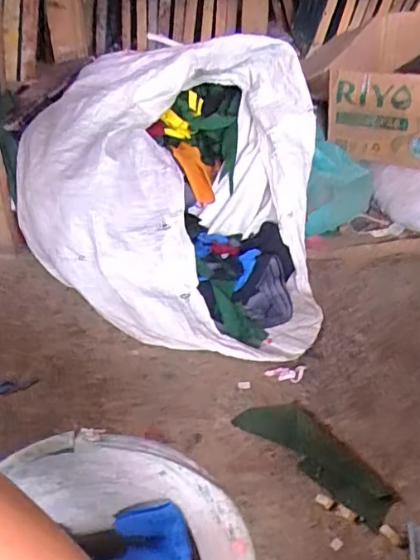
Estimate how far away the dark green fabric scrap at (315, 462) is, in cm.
65.9
